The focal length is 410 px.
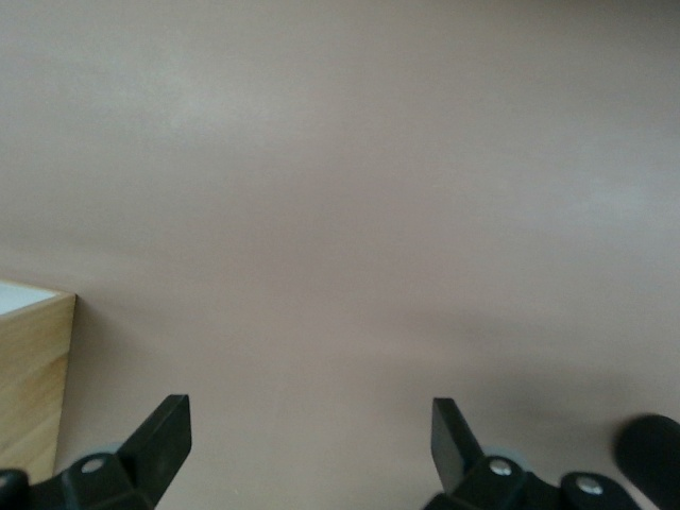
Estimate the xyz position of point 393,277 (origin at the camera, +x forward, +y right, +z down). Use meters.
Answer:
(0.494, 0.061, 0.025)

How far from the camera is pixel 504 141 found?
18.58 inches

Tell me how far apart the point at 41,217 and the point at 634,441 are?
76.5cm

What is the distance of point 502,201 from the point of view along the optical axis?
1.581 ft

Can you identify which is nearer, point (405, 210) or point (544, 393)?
point (405, 210)

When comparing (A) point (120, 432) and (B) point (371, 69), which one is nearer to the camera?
(B) point (371, 69)

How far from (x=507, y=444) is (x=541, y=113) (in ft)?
1.350

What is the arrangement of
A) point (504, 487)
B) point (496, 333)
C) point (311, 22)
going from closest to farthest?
point (504, 487)
point (311, 22)
point (496, 333)

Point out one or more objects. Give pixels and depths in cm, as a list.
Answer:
- cabinet (32, 383): 44.8 cm

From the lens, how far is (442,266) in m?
0.493

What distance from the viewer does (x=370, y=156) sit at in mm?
474

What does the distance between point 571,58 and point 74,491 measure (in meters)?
0.559

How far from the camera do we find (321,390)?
515 millimetres

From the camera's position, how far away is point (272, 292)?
496 mm

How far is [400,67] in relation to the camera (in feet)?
1.508

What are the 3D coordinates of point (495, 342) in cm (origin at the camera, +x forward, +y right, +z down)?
(50.7, 18.9, 10.6)

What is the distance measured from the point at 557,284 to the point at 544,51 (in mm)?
269

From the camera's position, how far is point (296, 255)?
49.0cm
